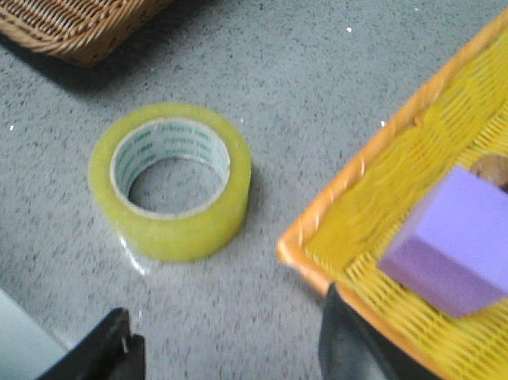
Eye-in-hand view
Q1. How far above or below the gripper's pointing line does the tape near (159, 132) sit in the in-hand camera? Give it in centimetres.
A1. up by 0.7

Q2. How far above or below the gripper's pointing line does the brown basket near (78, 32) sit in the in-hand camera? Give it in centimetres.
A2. up by 7.6

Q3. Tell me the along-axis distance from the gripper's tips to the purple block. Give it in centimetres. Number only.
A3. 13.3

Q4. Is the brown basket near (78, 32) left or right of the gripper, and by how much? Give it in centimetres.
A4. left by 11.0

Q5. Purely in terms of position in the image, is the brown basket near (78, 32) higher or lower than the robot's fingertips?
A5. Higher

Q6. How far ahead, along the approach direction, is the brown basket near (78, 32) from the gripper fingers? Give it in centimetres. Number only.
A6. 26.9

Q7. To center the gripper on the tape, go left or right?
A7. left

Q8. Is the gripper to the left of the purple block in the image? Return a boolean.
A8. True

